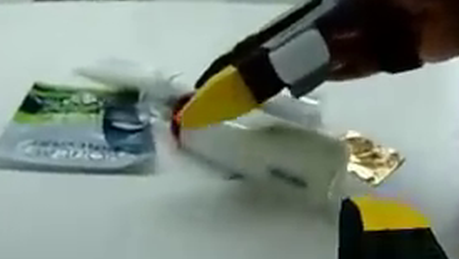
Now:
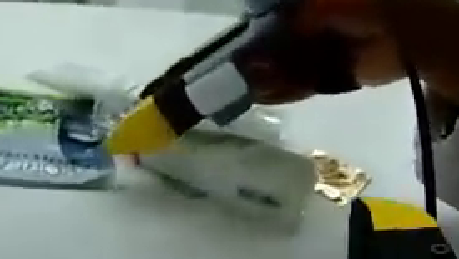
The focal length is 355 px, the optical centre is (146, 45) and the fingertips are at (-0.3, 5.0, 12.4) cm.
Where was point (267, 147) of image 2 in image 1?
[299, 131]
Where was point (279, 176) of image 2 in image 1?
[310, 158]
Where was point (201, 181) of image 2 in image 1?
[237, 163]
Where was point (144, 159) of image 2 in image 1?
[185, 142]
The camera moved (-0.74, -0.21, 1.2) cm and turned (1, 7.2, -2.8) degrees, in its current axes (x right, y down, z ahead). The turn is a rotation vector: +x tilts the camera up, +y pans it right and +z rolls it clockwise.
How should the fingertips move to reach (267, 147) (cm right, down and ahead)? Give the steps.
Same point in image 1: (299, 131)
Lens distortion: too large to triangulate
Depth ≈ 21.1 cm
Right of the camera ≈ 7.7 cm
Down from the camera ≈ 6.5 cm
From the fingertips = (right, down, depth) - fingertips = (7.7, 6.5, 21.1) - (-0.3, 5.0, 12.4) = (8.0, 1.5, 8.7) cm
Is that point where the fingertips would close? no
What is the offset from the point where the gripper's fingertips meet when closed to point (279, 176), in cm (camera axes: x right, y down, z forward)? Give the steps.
Same point in image 1: (310, 158)
Lens distortion: too large to triangulate
Depth ≈ 18.6 cm
Right of the camera ≈ 7.7 cm
Down from the camera ≈ 7.6 cm
From the fingertips = (right, down, depth) - fingertips = (7.7, 7.6, 18.6) - (-0.3, 5.0, 12.4) = (8.0, 2.6, 6.2) cm
Is that point where the fingertips would close? no
